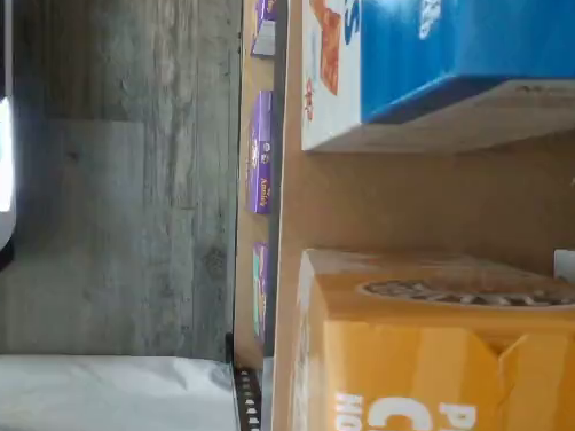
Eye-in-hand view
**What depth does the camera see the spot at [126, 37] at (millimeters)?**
~1044 millimeters

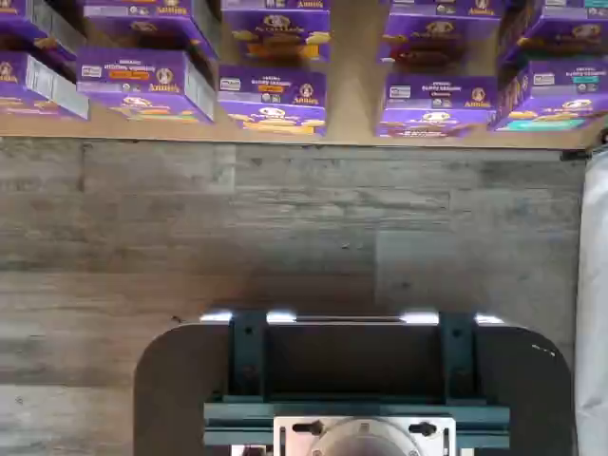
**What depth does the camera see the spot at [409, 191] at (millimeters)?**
~1019 millimeters

